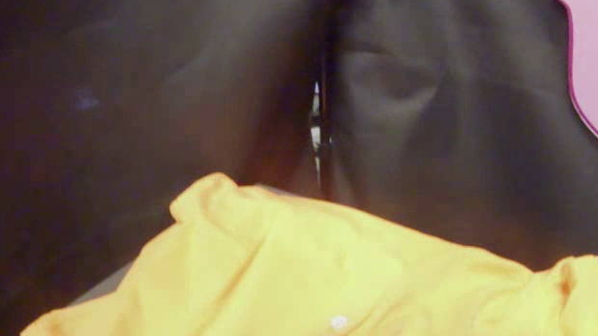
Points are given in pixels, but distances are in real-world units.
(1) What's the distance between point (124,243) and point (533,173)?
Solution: 54.9 cm
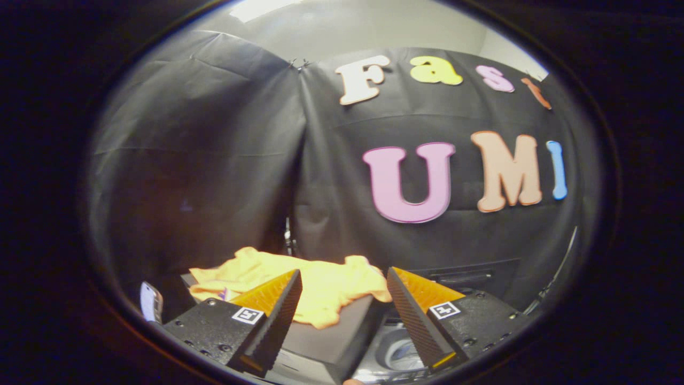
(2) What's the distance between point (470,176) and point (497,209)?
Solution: 16.1 cm
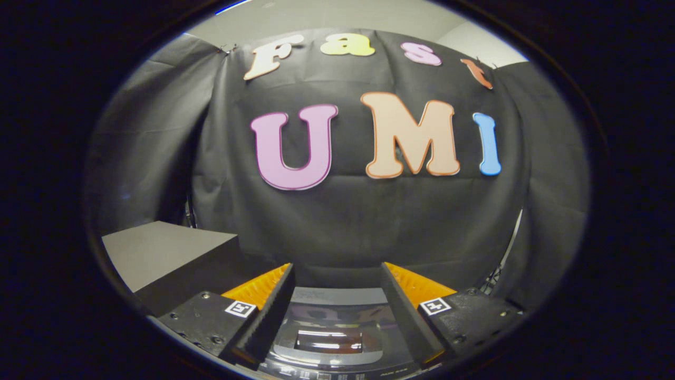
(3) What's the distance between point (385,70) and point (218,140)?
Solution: 62.0 cm
